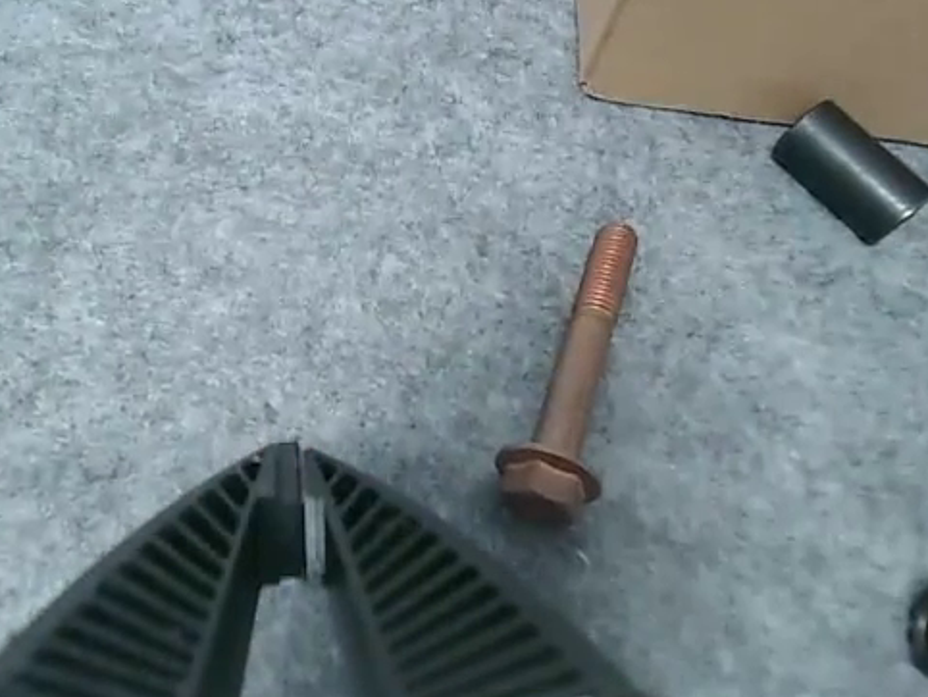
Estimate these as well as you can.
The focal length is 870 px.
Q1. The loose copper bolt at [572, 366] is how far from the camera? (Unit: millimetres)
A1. Roughly 183 millimetres from the viewpoint.

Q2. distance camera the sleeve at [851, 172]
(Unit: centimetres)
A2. Maybe 21.0 centimetres.

